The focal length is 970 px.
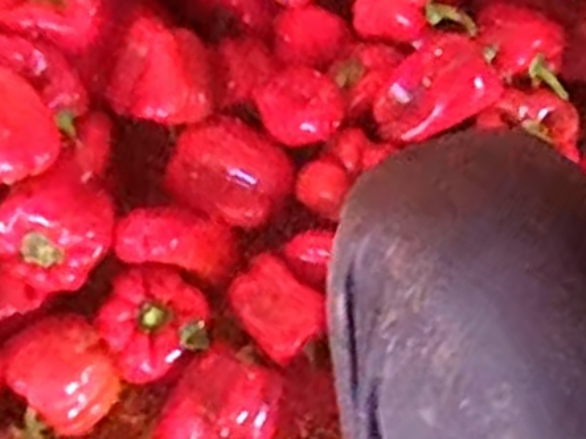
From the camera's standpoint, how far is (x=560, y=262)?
12.44 inches

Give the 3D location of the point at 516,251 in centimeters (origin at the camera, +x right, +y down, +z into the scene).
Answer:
(7.4, 1.0, 31.7)

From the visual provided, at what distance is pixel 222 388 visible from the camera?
0.731 meters

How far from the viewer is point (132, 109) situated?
77.8cm

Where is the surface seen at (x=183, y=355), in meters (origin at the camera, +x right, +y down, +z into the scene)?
(-0.079, 0.099, 0.745)

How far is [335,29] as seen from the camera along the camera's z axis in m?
0.822

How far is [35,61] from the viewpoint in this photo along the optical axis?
2.490 ft

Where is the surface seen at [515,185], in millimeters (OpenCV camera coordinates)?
(75, -12, 323)

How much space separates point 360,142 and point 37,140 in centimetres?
24.1

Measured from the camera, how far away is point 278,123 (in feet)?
2.543

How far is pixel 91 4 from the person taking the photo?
0.753 meters

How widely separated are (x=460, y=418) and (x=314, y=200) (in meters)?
0.468

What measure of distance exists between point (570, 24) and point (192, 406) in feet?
1.441

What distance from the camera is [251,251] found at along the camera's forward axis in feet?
2.653

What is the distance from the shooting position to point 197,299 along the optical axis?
766mm

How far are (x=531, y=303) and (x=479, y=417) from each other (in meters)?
0.041
